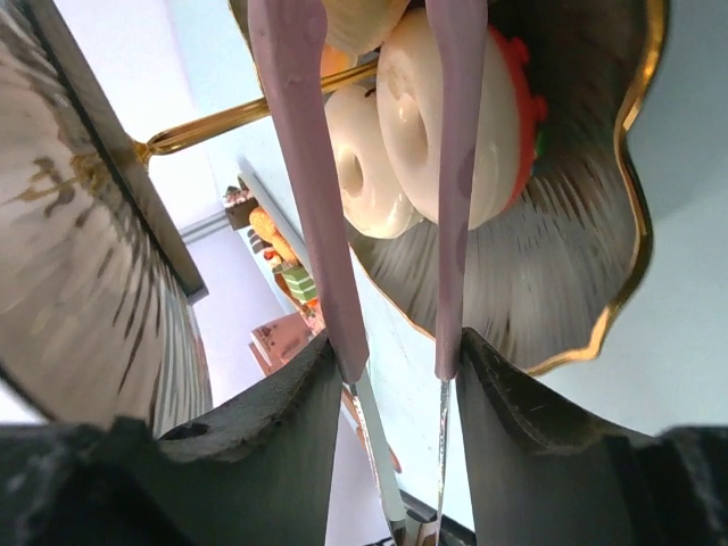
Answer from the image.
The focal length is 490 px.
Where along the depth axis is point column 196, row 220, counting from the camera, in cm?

Approximately 116.5 centimeters.

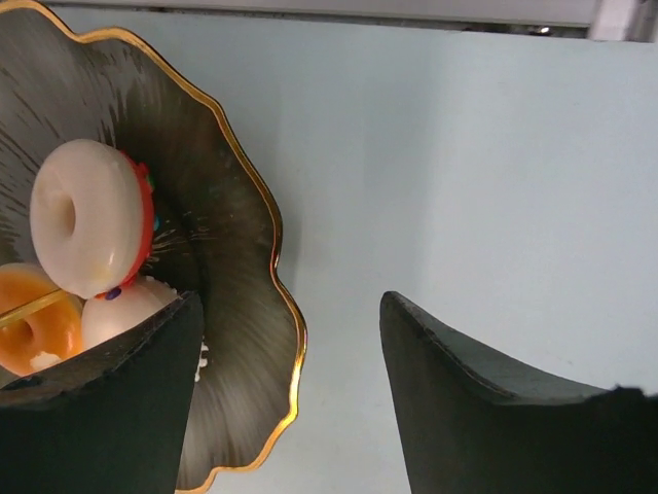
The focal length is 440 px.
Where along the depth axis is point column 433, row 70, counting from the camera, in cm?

Approximately 16.2 centimeters.

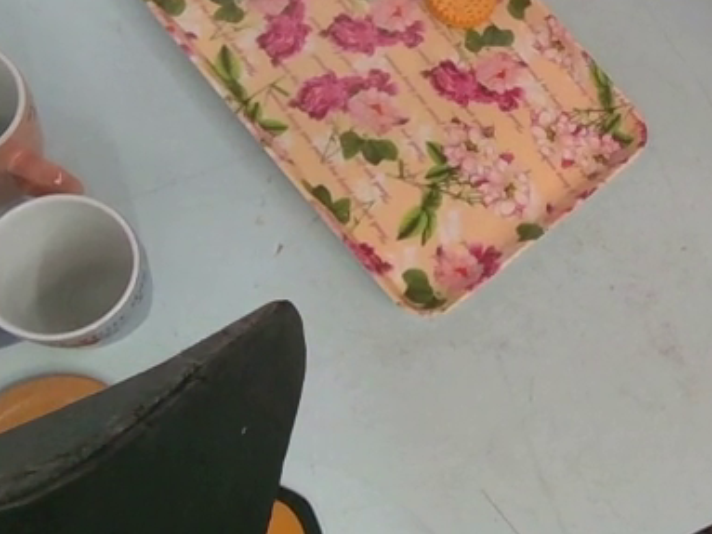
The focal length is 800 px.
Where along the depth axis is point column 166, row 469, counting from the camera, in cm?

Approximately 10.3 centimeters.

